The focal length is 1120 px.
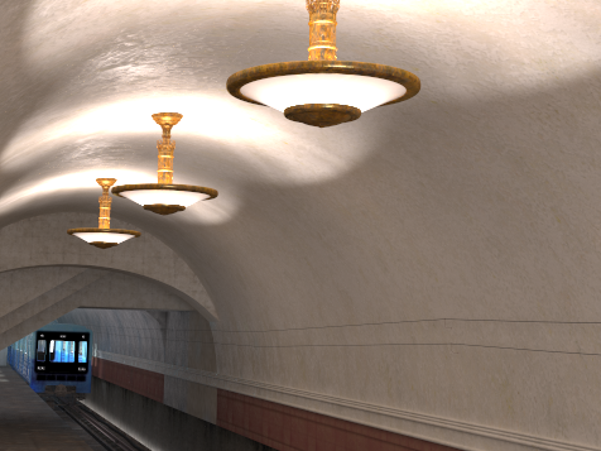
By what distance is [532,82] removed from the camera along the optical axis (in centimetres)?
709

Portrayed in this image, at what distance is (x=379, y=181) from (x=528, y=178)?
2292 millimetres

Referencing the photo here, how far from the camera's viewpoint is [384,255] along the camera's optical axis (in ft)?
38.1

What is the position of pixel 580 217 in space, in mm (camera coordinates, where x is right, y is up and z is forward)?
(1906, 63, 7986)

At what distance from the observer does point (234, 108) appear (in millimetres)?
10036

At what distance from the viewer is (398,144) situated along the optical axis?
9.29 metres

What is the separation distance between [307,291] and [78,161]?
350cm

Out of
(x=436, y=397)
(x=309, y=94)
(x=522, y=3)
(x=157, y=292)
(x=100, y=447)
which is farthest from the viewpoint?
(x=100, y=447)

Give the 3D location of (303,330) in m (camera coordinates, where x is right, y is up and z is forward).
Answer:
(0.03, -1.41, 15.44)

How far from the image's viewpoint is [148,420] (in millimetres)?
29062

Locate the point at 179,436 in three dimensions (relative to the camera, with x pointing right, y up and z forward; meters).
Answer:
(-2.66, -4.62, 24.86)

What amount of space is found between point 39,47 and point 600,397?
491cm

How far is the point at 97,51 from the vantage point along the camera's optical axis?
7.22 meters

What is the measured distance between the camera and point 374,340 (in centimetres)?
1292

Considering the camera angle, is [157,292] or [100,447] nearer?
[157,292]

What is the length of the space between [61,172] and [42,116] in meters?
4.93

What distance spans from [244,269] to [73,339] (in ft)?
79.3

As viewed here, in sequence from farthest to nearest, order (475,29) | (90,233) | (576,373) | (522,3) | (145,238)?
(145,238)
(90,233)
(576,373)
(475,29)
(522,3)

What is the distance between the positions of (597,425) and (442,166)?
7.31 feet

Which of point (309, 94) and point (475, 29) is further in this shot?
point (475, 29)

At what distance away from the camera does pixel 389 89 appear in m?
5.70

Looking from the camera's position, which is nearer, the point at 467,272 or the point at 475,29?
the point at 475,29

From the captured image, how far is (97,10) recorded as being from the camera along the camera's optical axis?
6099 mm
